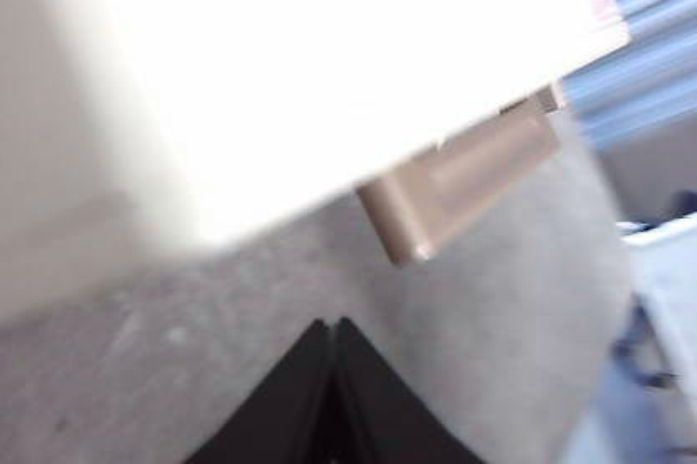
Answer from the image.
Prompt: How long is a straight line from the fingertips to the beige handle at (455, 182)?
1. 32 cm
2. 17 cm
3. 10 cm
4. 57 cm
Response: 3

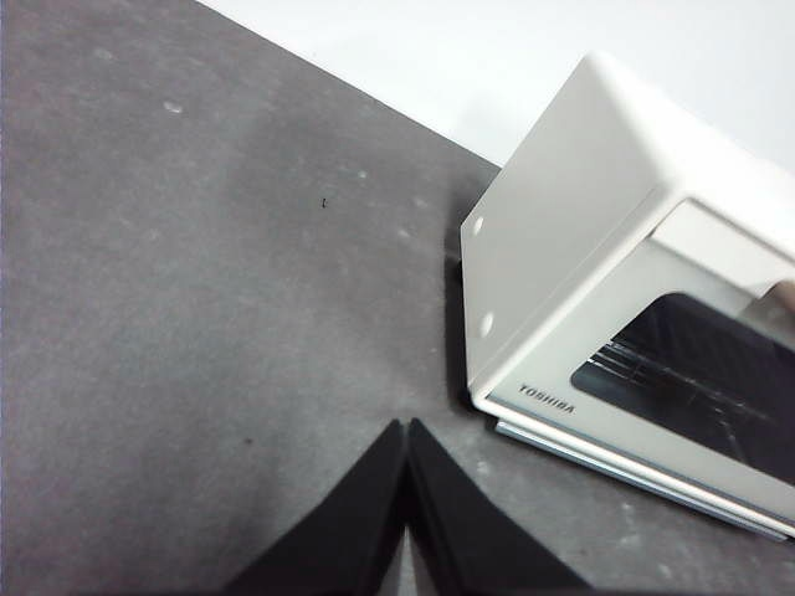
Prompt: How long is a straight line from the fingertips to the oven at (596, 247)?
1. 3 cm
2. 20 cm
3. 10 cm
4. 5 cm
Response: 2

